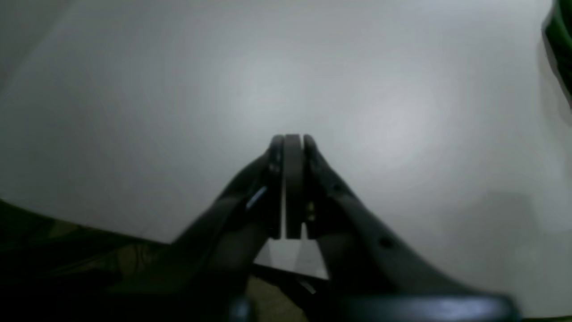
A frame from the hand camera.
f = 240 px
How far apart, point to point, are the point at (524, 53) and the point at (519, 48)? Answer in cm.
0.5
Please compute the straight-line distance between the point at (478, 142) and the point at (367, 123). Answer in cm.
8.0
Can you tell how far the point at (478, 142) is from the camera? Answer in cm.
17.3
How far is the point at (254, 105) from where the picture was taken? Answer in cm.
18.3
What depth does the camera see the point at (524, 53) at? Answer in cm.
18.1
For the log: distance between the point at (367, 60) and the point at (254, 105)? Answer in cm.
9.3
